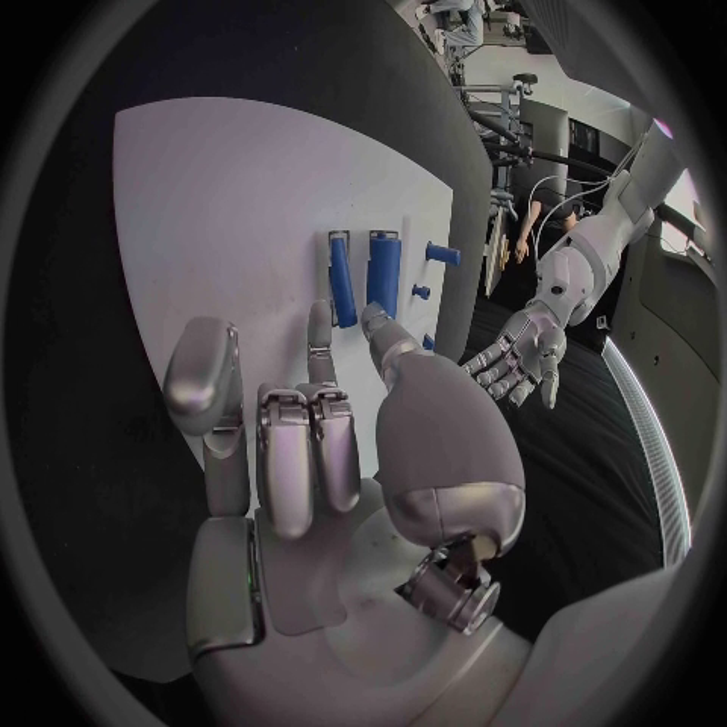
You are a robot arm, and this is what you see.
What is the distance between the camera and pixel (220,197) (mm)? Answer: I'd estimate 75 mm.
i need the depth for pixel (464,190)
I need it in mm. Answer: The depth is 323 mm.
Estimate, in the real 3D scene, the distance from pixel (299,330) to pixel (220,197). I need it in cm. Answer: 8.6 cm or so.
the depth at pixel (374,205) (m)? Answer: It's 0.158 m away.
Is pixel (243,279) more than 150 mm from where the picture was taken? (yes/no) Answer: No.
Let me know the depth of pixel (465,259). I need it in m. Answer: About 0.436 m from the camera.
